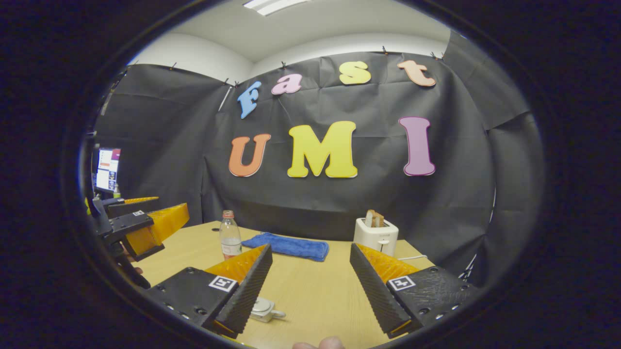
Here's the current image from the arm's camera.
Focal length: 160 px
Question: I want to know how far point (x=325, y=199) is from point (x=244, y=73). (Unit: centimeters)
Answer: Estimated: 182.4 centimeters.

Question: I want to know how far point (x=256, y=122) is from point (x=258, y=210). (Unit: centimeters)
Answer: Estimated: 65.0 centimeters.

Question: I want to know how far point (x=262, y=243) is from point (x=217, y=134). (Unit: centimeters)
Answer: Estimated: 102.2 centimeters.

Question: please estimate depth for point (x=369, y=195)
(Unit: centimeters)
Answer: Estimated at 62.9 centimeters.

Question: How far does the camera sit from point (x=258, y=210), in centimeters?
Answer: Looks like 79.9 centimeters.

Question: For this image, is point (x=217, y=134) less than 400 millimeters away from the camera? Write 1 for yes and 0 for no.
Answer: 0

